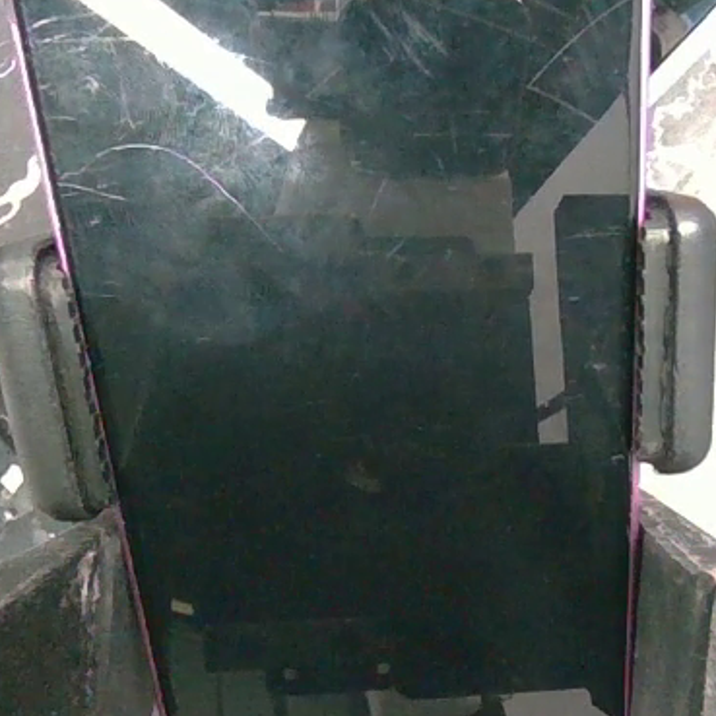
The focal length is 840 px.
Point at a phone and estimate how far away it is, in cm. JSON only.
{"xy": [342, 103], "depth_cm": 9.6}
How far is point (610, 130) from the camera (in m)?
0.098
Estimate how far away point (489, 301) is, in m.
0.104
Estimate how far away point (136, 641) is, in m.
0.121
